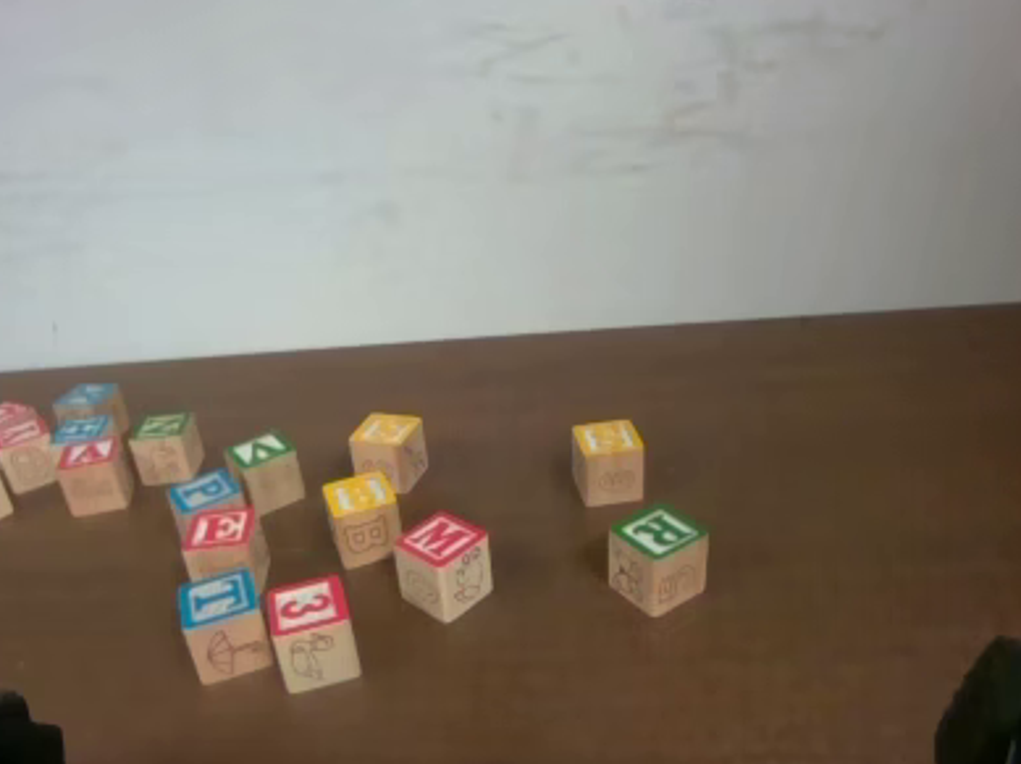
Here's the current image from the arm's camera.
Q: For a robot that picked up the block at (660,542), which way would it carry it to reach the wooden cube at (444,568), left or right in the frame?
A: Left.
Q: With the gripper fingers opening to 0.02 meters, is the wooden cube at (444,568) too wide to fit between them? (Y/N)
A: Y.
